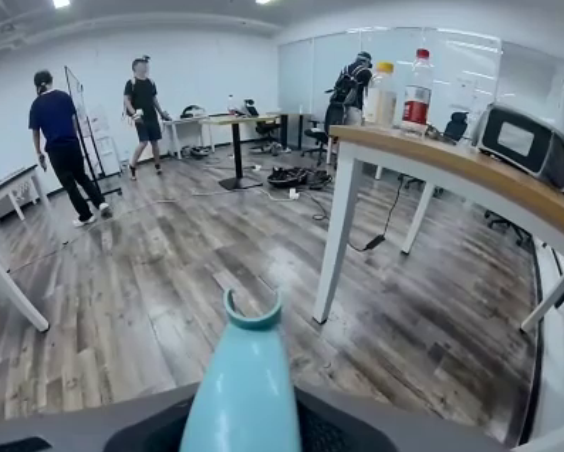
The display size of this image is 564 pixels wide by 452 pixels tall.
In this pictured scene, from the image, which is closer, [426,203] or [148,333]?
[148,333]

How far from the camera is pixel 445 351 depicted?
0.764 m

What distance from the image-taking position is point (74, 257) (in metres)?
1.274

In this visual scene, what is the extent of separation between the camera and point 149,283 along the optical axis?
42.15 inches

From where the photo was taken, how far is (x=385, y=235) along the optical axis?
1.631m

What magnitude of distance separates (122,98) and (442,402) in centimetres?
555.1

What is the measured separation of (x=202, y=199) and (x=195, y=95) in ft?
11.102

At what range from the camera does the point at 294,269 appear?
4.013ft

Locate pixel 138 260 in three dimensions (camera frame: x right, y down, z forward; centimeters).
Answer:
(-96.4, 19.9, 125.6)

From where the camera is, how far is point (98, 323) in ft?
2.601

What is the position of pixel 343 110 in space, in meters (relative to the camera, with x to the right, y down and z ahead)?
(0.850, -1.620, 2.930)

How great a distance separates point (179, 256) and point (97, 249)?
0.815 m

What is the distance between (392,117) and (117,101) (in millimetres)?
4852

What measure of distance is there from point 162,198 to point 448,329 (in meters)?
2.711

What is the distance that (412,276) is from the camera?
3.984 feet

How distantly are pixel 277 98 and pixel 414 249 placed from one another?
5.198 m

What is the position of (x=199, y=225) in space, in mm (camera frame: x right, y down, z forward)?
(-659, -21, 1673)

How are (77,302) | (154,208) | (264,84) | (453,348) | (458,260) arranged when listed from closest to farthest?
(453,348) < (77,302) < (458,260) < (154,208) < (264,84)

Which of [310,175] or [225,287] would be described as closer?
[225,287]

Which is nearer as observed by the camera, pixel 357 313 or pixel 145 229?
pixel 357 313

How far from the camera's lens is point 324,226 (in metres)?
1.690

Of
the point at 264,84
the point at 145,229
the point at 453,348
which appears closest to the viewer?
the point at 453,348

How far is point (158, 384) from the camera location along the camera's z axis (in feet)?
1.925
